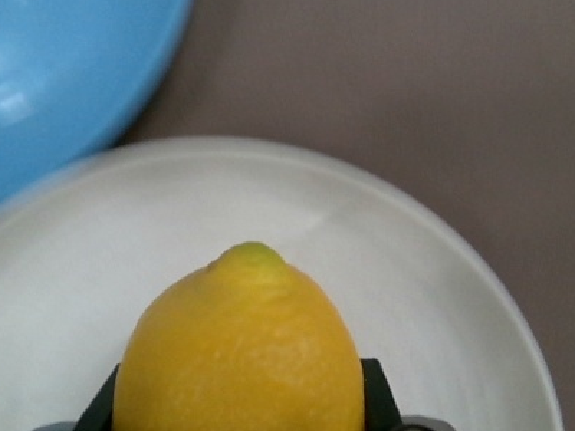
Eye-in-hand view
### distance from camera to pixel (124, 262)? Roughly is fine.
Approximately 20 centimetres.

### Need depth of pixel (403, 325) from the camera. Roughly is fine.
Approximately 21 centimetres.

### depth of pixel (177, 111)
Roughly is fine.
Approximately 21 centimetres.

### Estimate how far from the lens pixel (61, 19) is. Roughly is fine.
Approximately 19 centimetres.

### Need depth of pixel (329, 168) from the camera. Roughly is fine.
Approximately 20 centimetres.

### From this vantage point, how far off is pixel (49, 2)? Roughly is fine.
Approximately 19 centimetres.

